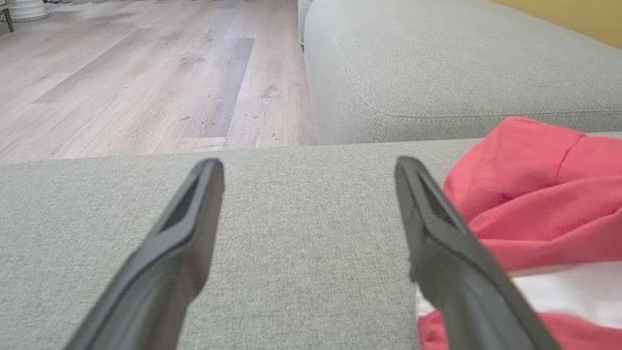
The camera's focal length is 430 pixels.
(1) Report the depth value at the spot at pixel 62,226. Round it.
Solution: 30 centimeters.
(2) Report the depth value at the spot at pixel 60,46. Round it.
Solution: 212 centimeters.
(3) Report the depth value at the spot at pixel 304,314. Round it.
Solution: 22 centimeters.
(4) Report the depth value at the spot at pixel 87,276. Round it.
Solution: 25 centimeters.
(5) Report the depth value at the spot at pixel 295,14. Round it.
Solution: 277 centimeters.
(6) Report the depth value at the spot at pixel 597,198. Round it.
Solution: 18 centimeters.
